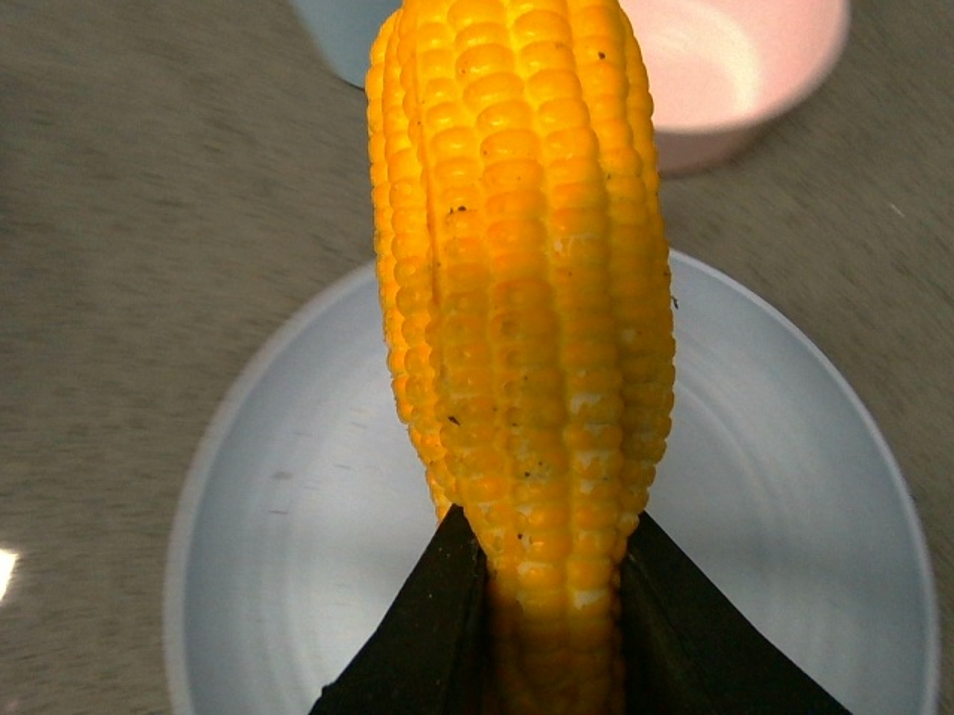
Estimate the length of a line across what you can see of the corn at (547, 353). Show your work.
Actual span ≈ 4.3 cm
Opposite edges: (389, 365), (672, 345)
Span in pixels = sqrt((672 - 389)^2 + (365 - 345)^2) = 284 px
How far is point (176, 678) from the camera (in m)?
0.172
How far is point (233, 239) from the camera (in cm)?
25.8
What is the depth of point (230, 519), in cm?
18.9
